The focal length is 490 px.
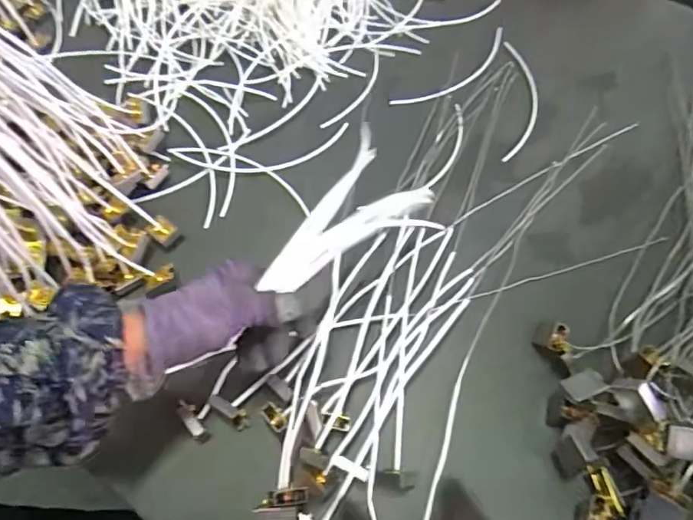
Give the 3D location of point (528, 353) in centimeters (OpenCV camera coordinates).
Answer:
(18.5, 9.5, 49.6)

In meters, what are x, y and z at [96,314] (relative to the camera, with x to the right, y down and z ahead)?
(-0.172, 0.038, 0.346)

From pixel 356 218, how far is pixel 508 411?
251mm

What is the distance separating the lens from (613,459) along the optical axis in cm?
43.3

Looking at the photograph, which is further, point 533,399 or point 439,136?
point 439,136

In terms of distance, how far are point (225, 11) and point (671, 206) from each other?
648 mm

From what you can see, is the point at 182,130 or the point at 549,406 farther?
the point at 182,130

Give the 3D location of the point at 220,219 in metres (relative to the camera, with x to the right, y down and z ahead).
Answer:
(-0.150, -0.048, 0.592)

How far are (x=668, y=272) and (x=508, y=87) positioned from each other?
0.325m

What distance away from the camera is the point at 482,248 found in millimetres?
537

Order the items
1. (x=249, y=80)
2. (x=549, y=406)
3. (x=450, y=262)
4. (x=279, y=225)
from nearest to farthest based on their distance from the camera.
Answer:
(x=549, y=406)
(x=450, y=262)
(x=279, y=225)
(x=249, y=80)

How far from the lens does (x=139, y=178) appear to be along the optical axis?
1.910ft

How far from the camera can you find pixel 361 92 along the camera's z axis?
68.1 centimetres

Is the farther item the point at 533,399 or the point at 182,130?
the point at 182,130

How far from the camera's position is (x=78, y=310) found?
33.6cm

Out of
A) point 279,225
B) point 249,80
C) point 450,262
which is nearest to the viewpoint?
point 450,262

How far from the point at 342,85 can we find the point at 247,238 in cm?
26.7

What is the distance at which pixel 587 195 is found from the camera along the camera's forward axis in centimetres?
58.7

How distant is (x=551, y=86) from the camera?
26.12 inches

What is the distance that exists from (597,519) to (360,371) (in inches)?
9.12

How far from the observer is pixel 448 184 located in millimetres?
597

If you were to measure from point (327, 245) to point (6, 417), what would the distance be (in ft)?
0.818

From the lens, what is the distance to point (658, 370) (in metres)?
0.397
